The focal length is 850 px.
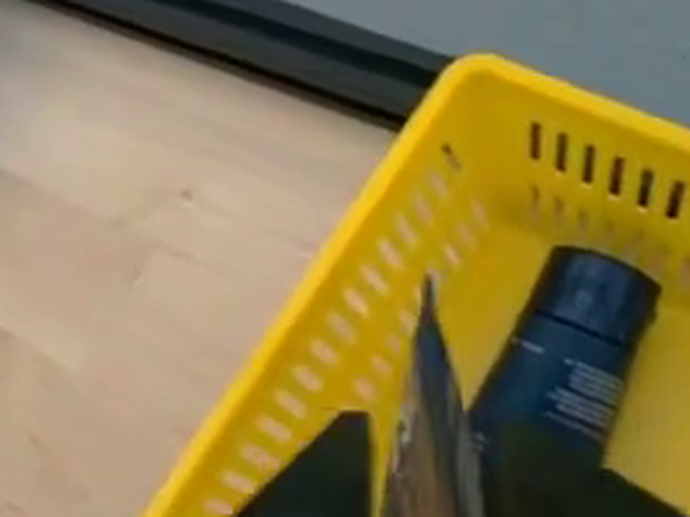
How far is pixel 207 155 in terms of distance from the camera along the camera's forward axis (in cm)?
28.2

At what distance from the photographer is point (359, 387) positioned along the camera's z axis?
213 millimetres

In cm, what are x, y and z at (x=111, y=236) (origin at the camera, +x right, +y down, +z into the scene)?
(-7.7, -0.7, 28.0)

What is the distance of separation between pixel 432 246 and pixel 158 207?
106 mm

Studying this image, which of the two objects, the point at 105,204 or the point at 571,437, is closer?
the point at 571,437

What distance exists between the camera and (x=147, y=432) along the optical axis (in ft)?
0.812

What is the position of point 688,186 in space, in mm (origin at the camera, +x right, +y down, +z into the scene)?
(71, -15, 177)

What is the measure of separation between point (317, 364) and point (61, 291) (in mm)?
119

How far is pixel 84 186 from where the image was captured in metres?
0.292

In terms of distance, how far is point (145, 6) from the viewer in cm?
29.4

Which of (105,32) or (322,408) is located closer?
(322,408)

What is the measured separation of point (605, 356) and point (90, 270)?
0.544 feet

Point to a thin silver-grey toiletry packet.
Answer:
(422, 453)

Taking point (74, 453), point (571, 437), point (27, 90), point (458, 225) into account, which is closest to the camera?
point (571, 437)

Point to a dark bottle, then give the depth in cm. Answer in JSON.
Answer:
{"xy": [571, 351], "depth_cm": 19.6}

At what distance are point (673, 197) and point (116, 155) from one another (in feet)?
0.611

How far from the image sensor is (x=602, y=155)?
0.188 metres

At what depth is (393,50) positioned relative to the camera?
0.254 m

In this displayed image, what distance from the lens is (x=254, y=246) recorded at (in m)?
0.263
